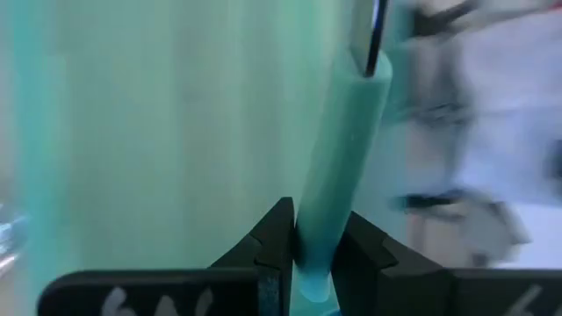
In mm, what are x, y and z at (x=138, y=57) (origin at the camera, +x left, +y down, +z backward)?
(74, -52, -143)

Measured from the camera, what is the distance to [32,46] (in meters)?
0.120

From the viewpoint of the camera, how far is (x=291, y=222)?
0.084m

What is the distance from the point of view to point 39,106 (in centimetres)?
12.3

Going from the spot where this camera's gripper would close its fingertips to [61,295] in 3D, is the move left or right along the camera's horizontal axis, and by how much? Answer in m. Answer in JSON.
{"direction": "left", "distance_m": 0.038}

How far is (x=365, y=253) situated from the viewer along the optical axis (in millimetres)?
65

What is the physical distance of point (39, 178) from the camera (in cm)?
12.4

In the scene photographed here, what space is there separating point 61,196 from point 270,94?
0.417 feet

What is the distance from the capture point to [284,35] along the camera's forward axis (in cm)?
19.4

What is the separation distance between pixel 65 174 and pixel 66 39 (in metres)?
0.061

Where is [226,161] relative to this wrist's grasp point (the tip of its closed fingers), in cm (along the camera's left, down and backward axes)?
(4.5, -1.9, -6.6)

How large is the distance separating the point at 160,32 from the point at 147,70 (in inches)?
0.85

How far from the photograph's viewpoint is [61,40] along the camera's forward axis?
0.411 feet

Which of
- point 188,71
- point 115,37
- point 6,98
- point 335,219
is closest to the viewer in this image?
point 335,219

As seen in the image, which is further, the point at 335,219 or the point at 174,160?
the point at 174,160

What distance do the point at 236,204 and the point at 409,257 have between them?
0.132m

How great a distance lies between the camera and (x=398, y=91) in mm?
222

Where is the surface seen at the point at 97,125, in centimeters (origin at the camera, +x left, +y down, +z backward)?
(8.9, -1.7, -13.5)

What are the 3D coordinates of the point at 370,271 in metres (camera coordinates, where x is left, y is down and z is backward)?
(-0.019, 0.024, -0.062)

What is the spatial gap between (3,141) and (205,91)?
0.091 metres

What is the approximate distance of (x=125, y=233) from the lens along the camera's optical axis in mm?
145

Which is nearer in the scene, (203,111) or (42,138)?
(42,138)

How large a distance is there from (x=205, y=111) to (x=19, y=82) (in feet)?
0.265

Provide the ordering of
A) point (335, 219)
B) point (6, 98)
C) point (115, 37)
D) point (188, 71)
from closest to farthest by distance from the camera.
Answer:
1. point (335, 219)
2. point (6, 98)
3. point (115, 37)
4. point (188, 71)

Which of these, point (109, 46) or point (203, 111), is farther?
point (203, 111)

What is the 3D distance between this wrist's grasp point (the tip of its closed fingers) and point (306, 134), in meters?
0.108

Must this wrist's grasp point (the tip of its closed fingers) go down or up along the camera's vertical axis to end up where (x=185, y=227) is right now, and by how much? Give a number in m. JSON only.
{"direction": "down", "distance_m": 0.020}
